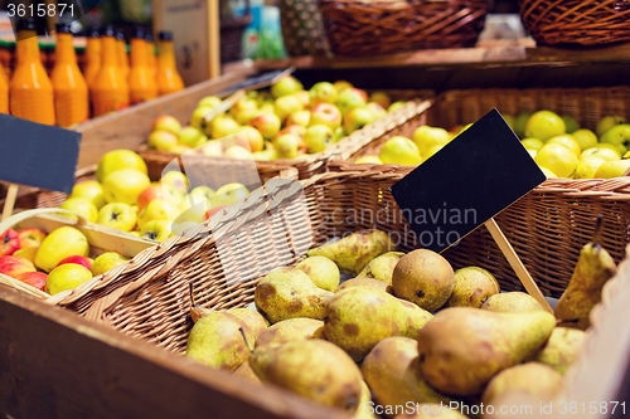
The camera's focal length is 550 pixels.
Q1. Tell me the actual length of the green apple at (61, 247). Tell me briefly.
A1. around 2.9 inches

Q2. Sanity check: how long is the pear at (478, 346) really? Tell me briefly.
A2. About 4.2 inches.

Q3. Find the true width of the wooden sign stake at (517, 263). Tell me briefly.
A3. Approximately 0.5 inches.

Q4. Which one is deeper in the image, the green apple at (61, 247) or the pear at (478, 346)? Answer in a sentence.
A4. It's the green apple.

